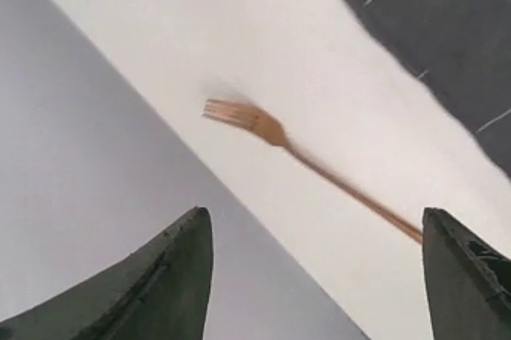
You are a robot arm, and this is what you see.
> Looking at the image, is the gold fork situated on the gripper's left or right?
Left
